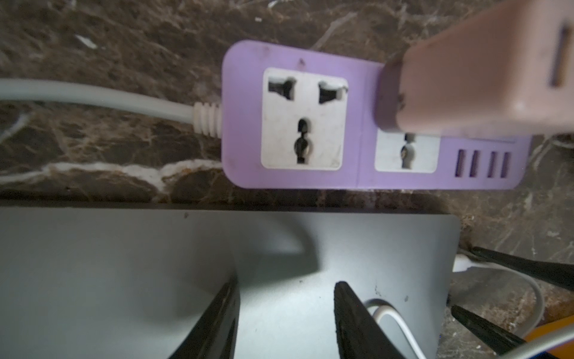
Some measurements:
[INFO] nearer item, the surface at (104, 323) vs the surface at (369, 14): The surface at (104, 323)
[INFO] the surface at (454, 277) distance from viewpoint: 15.2 centimetres
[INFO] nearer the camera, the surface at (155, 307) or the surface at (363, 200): The surface at (155, 307)
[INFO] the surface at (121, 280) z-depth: 8.6 centimetres
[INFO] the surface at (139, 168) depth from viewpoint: 9.4 centimetres
